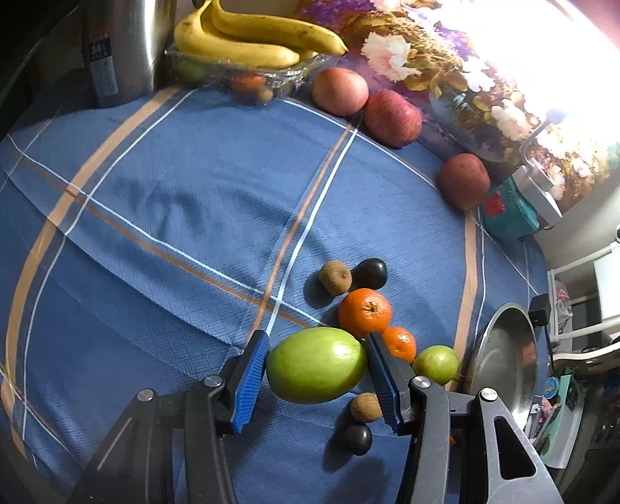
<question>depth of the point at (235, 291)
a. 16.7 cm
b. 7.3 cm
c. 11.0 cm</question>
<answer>a</answer>
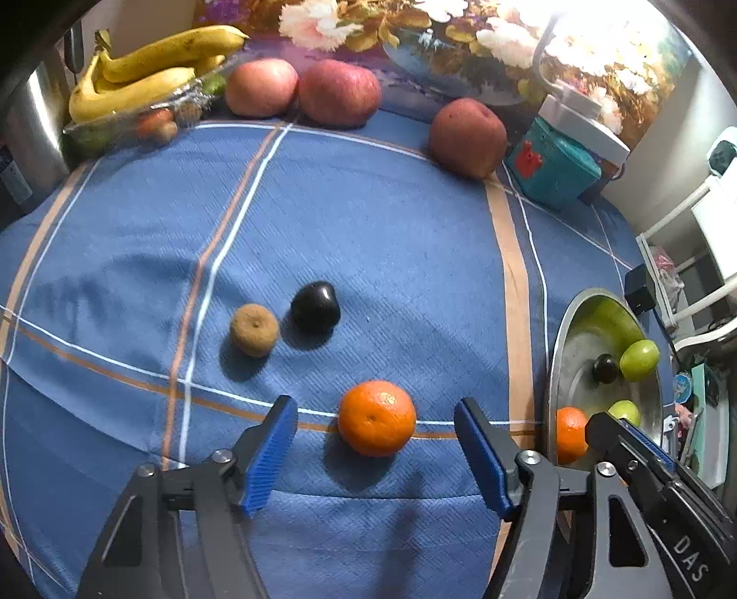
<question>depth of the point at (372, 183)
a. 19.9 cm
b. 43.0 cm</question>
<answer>a</answer>
